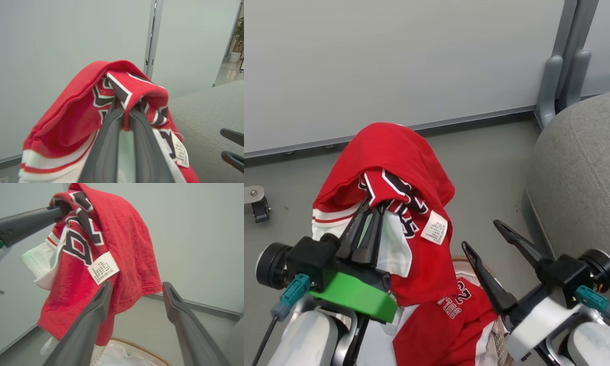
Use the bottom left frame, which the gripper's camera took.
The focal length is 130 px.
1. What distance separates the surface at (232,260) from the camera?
Approx. 0.514 m.
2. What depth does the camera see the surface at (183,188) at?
Approx. 0.509 m.
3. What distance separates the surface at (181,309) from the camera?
Approx. 0.073 m.
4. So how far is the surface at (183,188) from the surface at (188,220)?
Approx. 0.120 m.
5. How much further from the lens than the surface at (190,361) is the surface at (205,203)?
Approx. 0.441 m.
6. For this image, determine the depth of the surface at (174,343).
Approx. 0.581 m.
